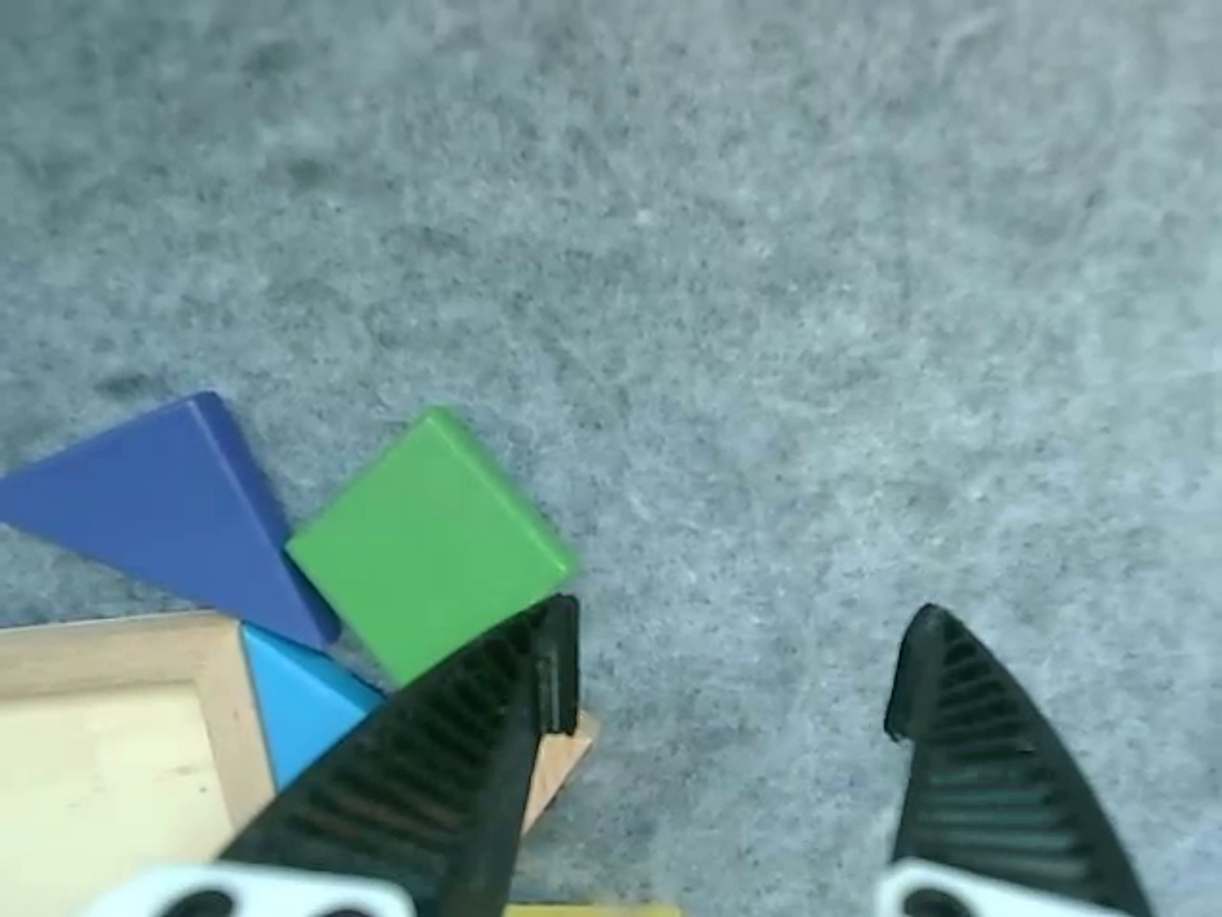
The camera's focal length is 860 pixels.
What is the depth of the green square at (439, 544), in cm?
14.1
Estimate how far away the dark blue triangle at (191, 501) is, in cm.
14.4
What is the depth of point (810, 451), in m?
0.141
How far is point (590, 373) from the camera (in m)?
0.142
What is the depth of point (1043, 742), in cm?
9.2
